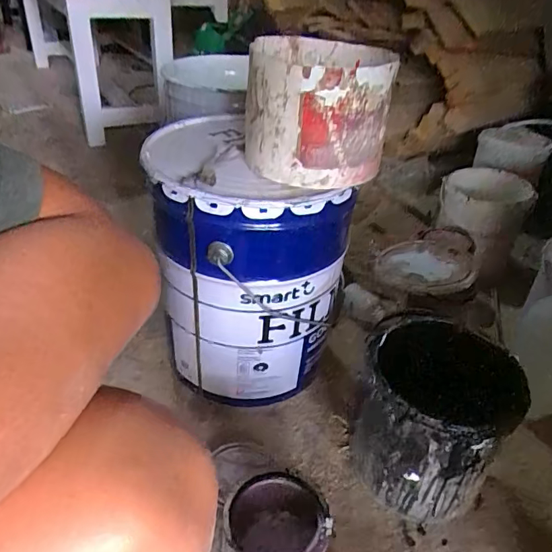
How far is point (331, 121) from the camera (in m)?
0.521
